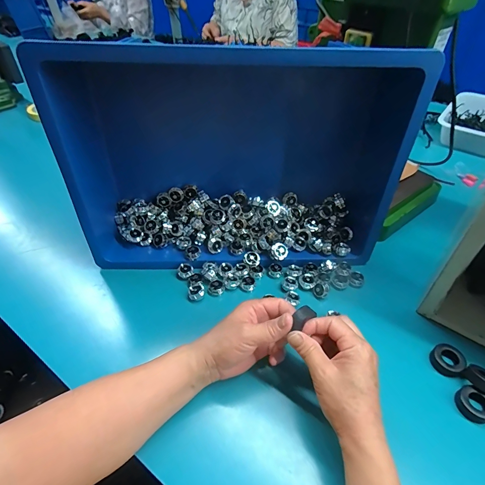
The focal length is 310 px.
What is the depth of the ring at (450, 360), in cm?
39.0
